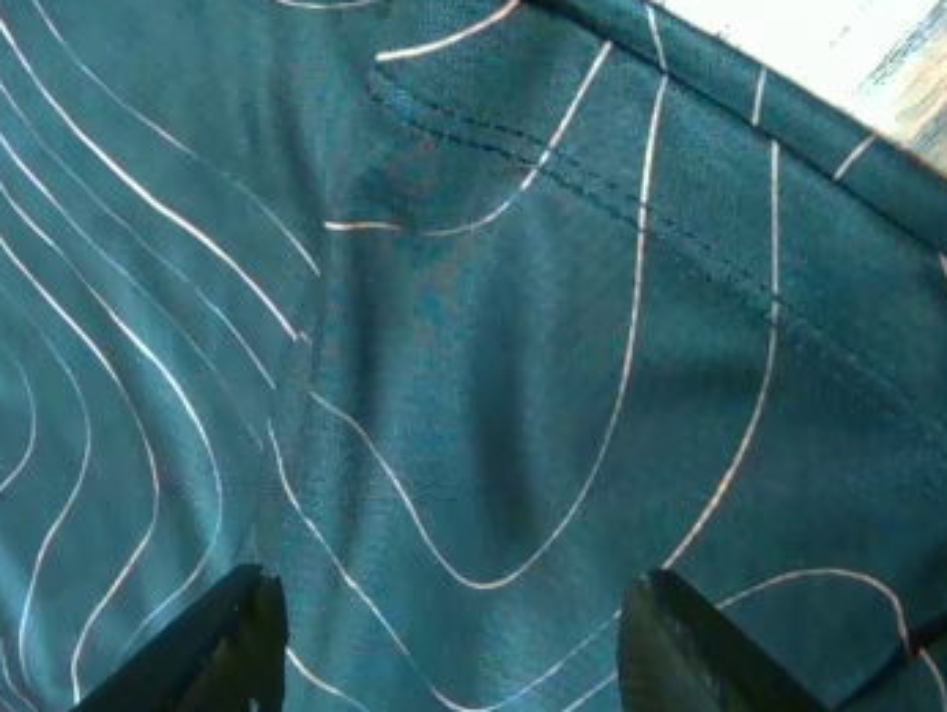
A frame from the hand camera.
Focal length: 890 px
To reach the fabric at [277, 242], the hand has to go left.
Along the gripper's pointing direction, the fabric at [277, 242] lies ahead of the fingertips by 6.8 cm.
